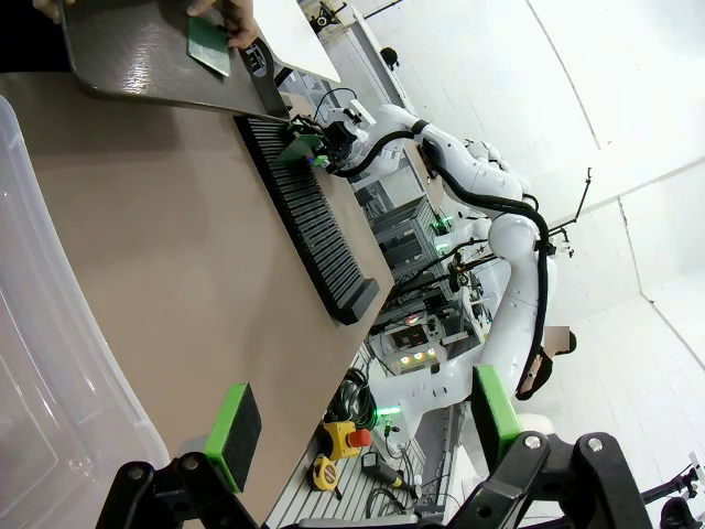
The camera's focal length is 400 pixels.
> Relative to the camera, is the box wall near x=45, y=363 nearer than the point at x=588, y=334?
yep
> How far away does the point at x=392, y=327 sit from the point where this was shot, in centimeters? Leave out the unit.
292.4
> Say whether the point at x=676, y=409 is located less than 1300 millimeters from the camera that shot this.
nope
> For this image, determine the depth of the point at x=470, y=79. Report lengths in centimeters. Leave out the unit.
360.4
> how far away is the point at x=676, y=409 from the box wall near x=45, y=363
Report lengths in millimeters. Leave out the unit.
3584
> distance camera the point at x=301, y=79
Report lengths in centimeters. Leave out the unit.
334.1
